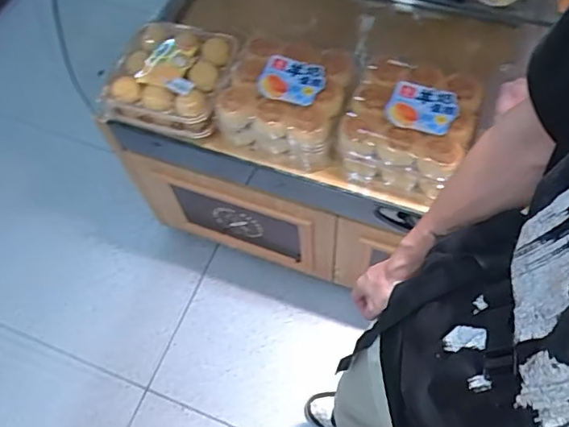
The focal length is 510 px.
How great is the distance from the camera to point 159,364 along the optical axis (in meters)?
1.26

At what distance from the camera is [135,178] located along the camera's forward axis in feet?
3.91

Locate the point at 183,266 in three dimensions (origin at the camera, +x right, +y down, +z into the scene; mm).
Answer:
(-270, 141, 1362)

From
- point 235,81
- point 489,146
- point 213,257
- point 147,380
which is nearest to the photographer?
point 489,146

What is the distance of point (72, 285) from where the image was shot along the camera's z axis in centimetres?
133.6

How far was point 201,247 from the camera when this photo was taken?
1.37 meters

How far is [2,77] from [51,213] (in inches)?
14.60

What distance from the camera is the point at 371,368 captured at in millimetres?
565

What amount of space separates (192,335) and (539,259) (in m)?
1.10

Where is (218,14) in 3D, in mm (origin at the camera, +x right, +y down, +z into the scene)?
(-157, -477, 1217)

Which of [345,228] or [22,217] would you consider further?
[22,217]

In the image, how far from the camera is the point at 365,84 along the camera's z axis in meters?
0.86

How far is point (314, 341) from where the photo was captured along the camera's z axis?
1294 millimetres

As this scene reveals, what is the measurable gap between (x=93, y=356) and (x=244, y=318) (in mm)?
387

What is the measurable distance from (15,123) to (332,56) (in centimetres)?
99.7

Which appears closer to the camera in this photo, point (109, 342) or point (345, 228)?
point (345, 228)

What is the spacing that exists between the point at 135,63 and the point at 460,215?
66.0 centimetres

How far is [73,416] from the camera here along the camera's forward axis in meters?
1.21

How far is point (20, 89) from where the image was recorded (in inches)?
52.61

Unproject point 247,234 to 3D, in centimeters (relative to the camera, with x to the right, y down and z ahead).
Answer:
(-8.9, 5.0, 120.4)

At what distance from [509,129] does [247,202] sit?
2.301ft

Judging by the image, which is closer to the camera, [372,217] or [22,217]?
[372,217]

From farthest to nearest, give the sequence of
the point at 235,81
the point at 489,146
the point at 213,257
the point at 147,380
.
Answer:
1. the point at 213,257
2. the point at 147,380
3. the point at 235,81
4. the point at 489,146
